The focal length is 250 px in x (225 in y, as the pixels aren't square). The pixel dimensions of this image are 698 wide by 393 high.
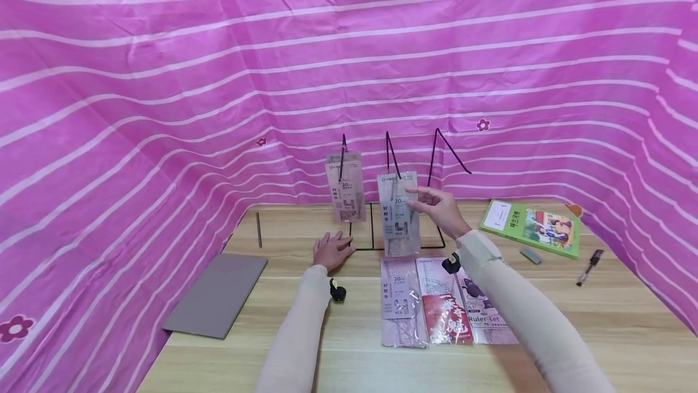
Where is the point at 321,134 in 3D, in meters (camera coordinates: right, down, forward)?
(-0.082, -0.177, 0.659)

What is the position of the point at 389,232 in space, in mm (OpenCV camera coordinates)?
(82, 89, 572)

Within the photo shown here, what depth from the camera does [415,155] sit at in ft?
2.308

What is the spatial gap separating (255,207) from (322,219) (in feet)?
0.823

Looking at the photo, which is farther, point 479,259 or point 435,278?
point 435,278

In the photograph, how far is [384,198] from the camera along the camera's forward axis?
1.801 ft

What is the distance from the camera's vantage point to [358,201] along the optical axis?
2.174ft

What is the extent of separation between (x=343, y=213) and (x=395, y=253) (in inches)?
7.42

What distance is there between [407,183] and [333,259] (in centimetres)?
25.8

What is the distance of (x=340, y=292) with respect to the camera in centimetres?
55.6

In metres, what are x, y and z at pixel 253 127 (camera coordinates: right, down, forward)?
(-0.254, -0.196, 0.651)

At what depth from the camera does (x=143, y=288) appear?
48.0cm

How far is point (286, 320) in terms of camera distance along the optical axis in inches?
16.89

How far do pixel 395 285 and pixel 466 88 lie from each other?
529 mm

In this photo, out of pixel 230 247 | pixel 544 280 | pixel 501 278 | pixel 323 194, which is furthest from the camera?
pixel 323 194

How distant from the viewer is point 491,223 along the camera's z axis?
0.708 meters

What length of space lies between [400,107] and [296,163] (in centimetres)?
34.8

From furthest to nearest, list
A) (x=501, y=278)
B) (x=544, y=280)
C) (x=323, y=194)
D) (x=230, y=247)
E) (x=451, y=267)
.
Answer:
(x=323, y=194), (x=230, y=247), (x=544, y=280), (x=451, y=267), (x=501, y=278)

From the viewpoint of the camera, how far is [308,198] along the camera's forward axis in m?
0.837

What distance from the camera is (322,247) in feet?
2.115

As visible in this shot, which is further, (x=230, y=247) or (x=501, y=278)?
(x=230, y=247)

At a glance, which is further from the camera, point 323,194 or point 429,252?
point 323,194

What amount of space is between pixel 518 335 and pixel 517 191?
531mm
